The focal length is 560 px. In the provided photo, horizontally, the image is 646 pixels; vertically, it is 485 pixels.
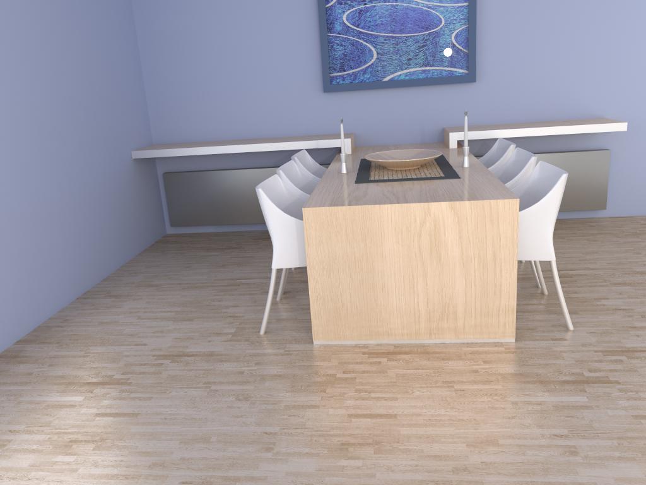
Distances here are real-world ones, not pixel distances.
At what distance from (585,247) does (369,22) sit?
7.93 ft

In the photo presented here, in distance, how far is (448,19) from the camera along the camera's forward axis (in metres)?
4.45

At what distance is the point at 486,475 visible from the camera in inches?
73.2

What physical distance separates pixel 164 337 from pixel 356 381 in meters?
1.18

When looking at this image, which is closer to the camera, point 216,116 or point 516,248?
point 516,248

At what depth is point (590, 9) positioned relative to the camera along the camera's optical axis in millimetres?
4380

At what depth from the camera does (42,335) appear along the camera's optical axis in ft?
10.6

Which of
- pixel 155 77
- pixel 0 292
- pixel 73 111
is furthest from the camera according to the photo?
pixel 155 77

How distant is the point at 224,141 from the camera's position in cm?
487

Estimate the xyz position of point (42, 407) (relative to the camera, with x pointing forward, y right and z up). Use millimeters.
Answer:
(2465, -1236, -727)

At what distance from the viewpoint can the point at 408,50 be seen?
4.55 meters

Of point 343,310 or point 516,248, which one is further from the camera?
point 343,310

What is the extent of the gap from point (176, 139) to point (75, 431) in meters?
3.26

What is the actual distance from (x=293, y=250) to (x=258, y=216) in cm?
224

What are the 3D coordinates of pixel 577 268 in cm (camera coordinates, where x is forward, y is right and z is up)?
(366, 167, -17)

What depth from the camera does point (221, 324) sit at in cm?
319

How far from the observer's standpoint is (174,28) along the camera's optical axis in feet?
15.7

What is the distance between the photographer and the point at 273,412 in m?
2.30

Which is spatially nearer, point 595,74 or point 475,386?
point 475,386

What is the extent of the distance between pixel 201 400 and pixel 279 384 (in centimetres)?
35

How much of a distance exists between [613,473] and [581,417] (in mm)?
319

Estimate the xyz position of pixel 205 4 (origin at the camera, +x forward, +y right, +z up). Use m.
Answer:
(4.69, -0.99, 1.99)

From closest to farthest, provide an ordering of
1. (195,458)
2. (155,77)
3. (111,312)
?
1. (195,458)
2. (111,312)
3. (155,77)
